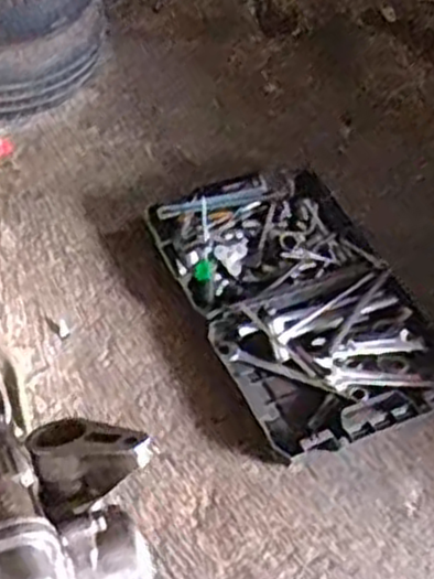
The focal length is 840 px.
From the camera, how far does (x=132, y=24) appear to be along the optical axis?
2.374 m

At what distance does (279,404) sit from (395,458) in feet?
0.744

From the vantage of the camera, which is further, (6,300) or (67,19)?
(67,19)

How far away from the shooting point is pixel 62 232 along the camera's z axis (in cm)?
176.1

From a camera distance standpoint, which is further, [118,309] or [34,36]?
[34,36]

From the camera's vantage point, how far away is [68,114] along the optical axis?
6.451ft

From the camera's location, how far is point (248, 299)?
164.1 cm

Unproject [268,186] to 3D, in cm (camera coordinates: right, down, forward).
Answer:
(10.9, -21.9, 179.7)

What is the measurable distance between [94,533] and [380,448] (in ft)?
3.675

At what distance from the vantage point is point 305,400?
5.073ft

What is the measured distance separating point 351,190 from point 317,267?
0.285 metres

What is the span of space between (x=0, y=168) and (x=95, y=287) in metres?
0.389

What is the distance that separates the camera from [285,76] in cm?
209.4

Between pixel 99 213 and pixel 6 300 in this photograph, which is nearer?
pixel 6 300

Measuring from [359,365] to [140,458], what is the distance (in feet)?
3.780

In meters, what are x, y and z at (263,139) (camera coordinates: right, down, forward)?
(0.109, -0.348, 1.949)

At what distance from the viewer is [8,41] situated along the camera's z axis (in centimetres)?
182.5

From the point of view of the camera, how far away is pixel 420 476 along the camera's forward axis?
4.909 feet

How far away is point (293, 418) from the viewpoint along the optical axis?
1.528 m

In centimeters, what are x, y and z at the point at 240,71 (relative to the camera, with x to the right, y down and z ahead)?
(5.9, -54.9, 210.7)

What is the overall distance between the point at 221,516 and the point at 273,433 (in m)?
0.176

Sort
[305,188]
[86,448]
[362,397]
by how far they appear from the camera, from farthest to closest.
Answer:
[305,188] > [362,397] > [86,448]

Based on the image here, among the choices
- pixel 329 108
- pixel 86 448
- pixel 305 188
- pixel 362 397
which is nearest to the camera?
pixel 86 448
